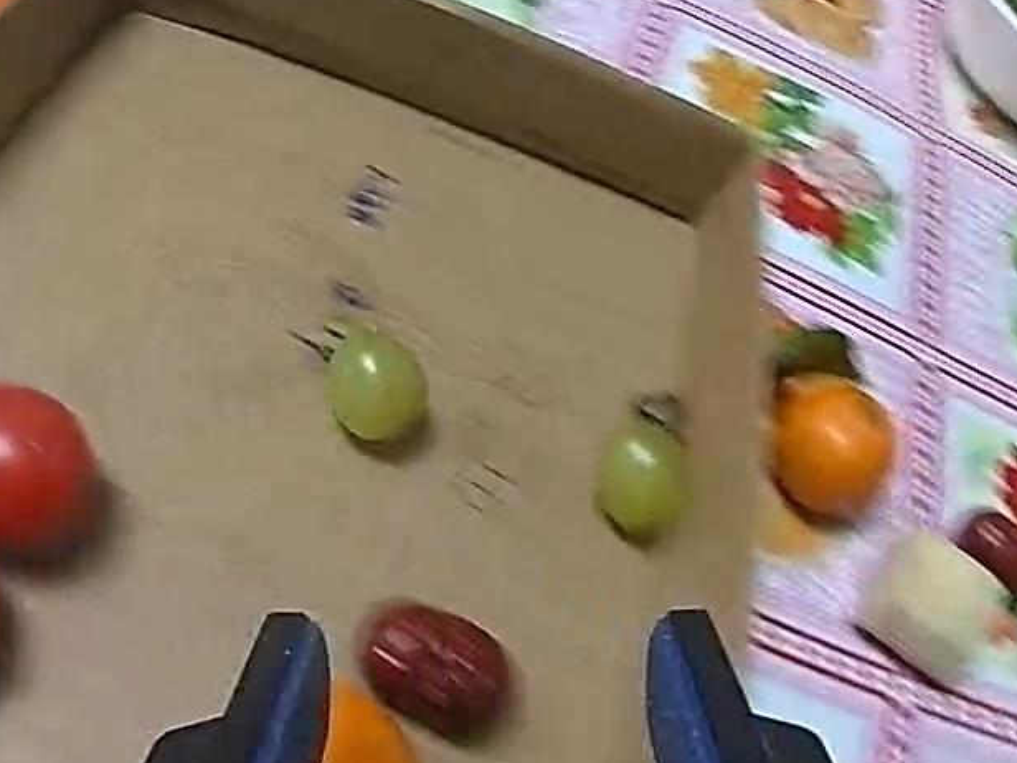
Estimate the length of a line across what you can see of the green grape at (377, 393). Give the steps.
Actual size ≈ 2.6 cm
Endpoints: (368, 328), (384, 442)
Apparent size = √((384 - 368)² + (442 - 328)²) = 115 px
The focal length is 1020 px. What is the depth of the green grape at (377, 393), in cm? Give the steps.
Depth = focal length · actual size / apparent size = 1020 · 2.6 / 115 = 23.1 cm
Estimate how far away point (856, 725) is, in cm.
23.1
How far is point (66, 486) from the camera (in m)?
0.182
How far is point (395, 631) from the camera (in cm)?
19.0
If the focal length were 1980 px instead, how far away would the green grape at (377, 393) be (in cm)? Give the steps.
Depth = focal length · actual size / apparent size = 1980 · 2.6 / 115 = 44.8 cm
